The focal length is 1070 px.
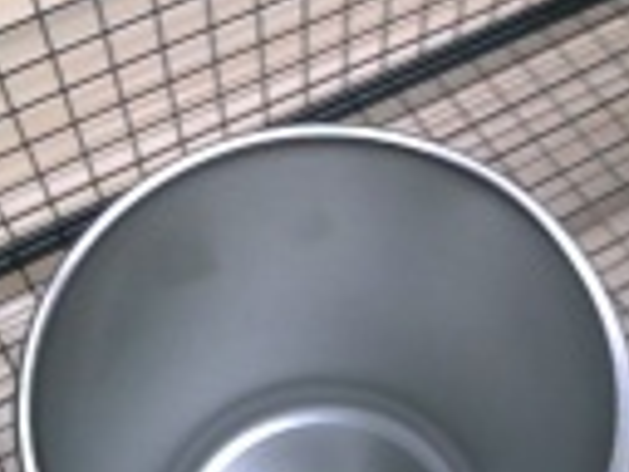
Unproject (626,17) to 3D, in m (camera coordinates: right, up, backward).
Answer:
(0.097, 0.068, -0.327)

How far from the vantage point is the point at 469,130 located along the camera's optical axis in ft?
1.00

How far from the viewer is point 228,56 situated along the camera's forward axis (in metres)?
0.30

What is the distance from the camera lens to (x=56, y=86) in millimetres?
318

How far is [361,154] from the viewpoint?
0.575 ft

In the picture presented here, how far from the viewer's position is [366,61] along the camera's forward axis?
0.32 meters

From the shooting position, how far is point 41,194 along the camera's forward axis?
0.30 m

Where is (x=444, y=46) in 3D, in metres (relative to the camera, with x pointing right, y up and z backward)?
(0.038, 0.055, -0.312)

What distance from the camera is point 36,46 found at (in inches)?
12.79

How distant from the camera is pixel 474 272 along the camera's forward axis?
186mm

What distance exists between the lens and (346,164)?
0.582ft

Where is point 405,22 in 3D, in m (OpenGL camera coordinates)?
(0.028, 0.065, -0.327)
